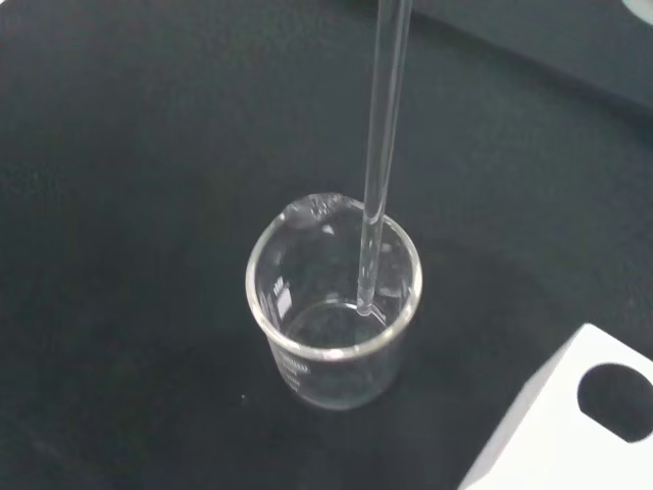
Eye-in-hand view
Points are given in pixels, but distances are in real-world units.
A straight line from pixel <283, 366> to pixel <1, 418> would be 152 mm long.
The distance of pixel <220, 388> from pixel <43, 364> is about 95 mm.
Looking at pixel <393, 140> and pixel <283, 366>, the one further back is pixel <393, 140>.
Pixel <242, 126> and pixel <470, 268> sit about 171 mm from each other.
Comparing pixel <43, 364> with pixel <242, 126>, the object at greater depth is pixel <242, 126>.
